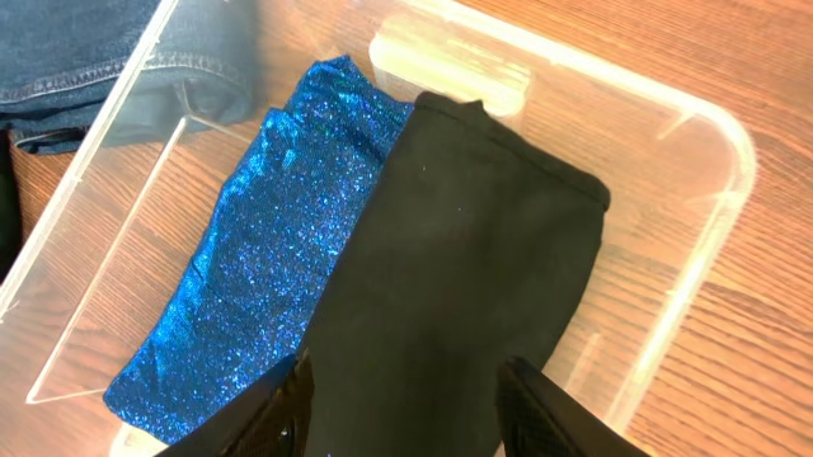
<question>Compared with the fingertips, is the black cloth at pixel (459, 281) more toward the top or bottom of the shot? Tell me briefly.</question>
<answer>The black cloth at pixel (459, 281) is closer to the top edge than the fingertips.</answer>
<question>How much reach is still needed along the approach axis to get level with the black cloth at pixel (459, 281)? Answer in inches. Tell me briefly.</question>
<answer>4.4 inches along the approach axis.</answer>
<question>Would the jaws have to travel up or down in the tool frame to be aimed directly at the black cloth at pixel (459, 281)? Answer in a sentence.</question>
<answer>The gripper should go down.</answer>
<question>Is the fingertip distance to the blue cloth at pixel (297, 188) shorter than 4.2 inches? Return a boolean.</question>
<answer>false</answer>
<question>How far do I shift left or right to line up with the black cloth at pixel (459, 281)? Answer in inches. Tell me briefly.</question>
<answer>Should be 1.1 inches to the right.</answer>
